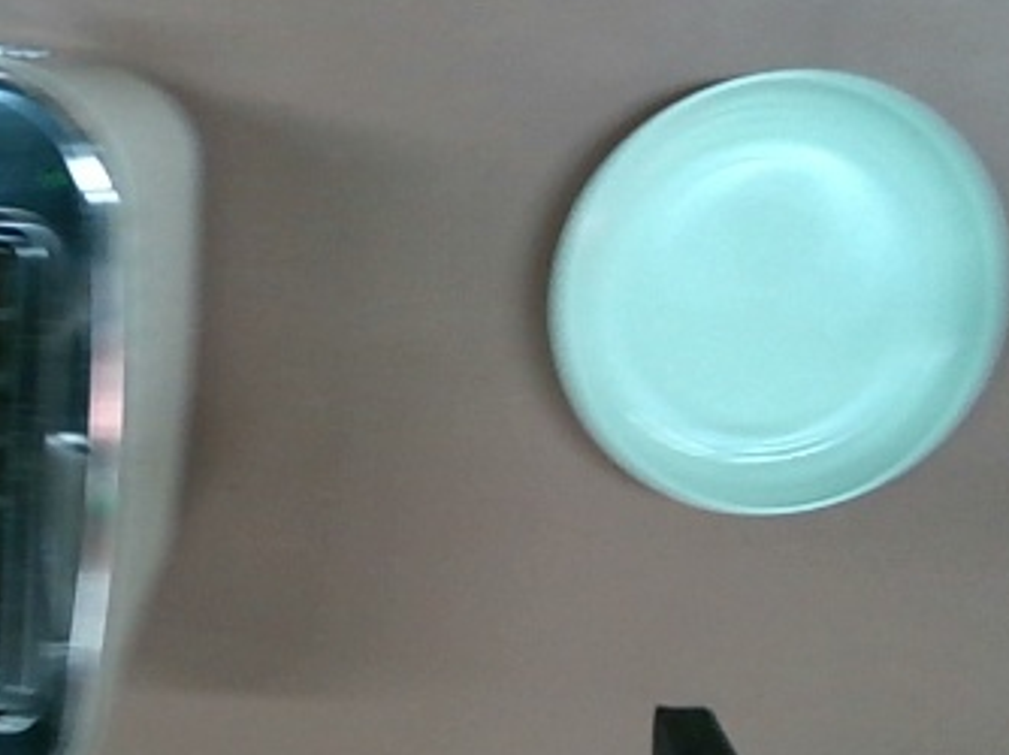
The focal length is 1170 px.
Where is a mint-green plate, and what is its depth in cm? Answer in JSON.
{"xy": [783, 276], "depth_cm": 52.6}
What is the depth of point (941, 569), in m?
0.56
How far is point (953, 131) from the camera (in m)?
0.52
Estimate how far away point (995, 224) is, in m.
0.53
